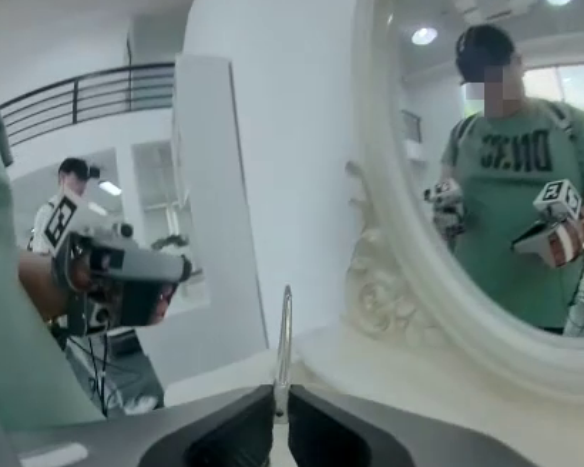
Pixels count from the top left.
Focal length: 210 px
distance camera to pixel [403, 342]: 11.8 inches
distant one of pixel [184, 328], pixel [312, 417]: pixel [184, 328]
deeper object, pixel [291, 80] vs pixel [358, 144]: pixel [291, 80]
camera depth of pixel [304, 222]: 22.4 inches
